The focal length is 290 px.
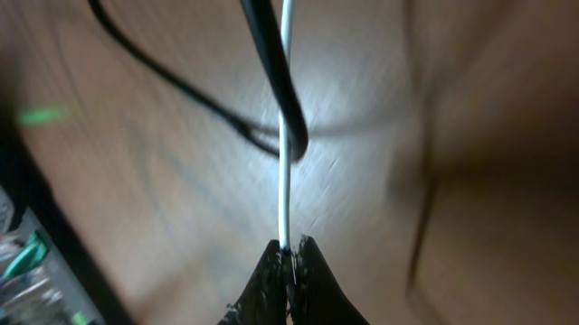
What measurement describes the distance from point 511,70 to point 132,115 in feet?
0.651

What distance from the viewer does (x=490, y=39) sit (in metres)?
0.092

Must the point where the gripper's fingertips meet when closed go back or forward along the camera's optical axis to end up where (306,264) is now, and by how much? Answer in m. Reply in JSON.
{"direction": "back", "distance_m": 0.020}

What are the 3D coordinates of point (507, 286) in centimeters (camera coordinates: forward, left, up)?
(11.1, -8.4, -4.8)

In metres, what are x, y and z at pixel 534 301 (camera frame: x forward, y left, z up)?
(0.108, -0.092, -0.052)

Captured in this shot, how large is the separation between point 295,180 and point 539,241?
0.315ft

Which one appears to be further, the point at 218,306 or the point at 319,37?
the point at 218,306

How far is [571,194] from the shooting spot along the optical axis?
3.69 inches

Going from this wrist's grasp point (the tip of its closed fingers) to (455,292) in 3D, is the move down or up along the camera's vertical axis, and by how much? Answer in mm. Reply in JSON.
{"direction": "down", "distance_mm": 20}

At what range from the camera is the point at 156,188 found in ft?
0.660

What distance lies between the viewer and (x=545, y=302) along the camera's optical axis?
106 millimetres

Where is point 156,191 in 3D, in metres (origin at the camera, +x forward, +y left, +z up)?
(0.202, 0.090, -0.021)

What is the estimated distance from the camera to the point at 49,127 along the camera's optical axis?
25.3 cm

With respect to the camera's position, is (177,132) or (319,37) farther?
(177,132)

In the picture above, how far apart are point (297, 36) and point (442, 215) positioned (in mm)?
93

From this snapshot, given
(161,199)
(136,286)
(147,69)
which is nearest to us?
(147,69)

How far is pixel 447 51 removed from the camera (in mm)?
99

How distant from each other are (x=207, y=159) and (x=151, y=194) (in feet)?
0.220

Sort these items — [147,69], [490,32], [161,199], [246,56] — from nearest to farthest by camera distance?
[490,32]
[246,56]
[147,69]
[161,199]

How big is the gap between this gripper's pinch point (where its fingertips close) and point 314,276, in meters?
0.028

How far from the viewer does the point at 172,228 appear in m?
0.206

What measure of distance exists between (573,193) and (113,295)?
0.345 meters

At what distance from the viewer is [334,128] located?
126 mm

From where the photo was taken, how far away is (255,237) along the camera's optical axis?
16.8 cm

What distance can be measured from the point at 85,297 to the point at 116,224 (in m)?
0.095

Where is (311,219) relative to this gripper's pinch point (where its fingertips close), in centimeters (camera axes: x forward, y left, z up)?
(5.1, -1.2, 0.6)
